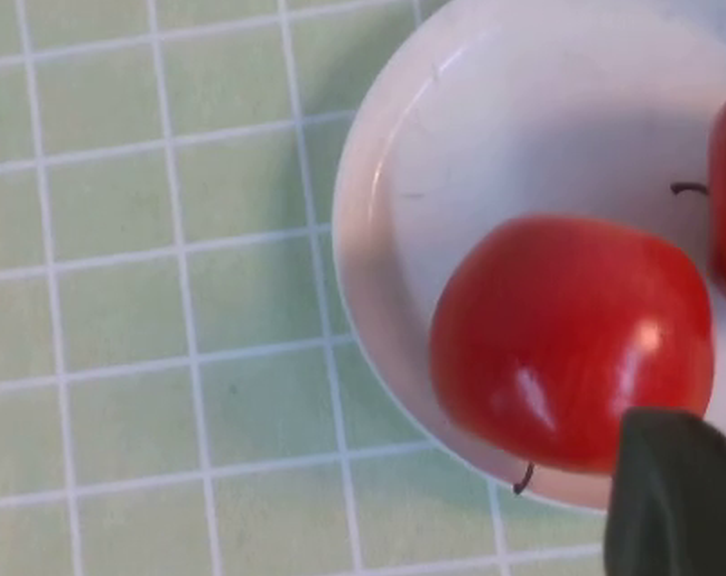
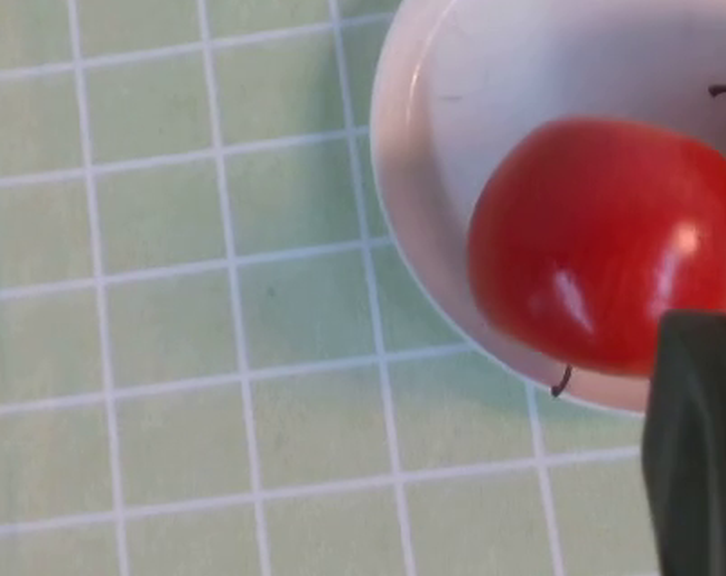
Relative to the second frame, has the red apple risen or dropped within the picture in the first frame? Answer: dropped
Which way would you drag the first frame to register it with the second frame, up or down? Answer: up
